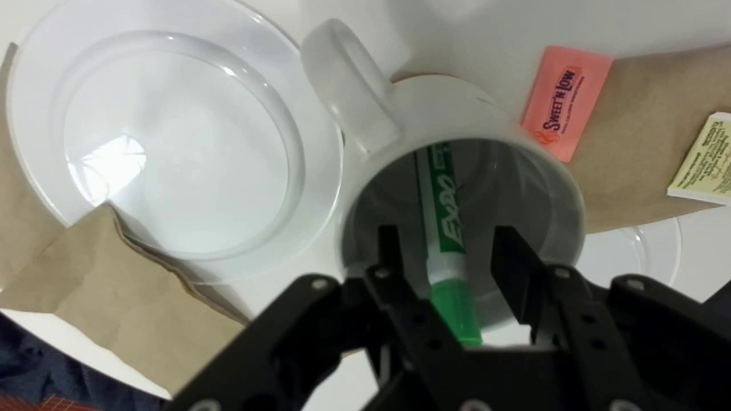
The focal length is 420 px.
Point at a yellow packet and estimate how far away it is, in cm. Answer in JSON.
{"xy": [705, 160], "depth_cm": 25.6}
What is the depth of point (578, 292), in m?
0.12
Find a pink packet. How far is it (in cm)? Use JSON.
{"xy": [565, 103], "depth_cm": 23.7}
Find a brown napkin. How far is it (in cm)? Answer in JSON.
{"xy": [639, 170], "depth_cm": 26.0}
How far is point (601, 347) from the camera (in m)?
0.09
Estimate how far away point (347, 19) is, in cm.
21.4
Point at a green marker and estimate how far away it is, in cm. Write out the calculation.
Position in the image: (447, 228)
Opposite edges: (426, 249), (463, 243)
Apparent size = √((463 - 426)² + (249 - 243)²) = 37 px
True size ≈ 1.6 cm
Depth = focal length · true size / apparent size = 420 · 1.6 / 37 = 18.2 cm
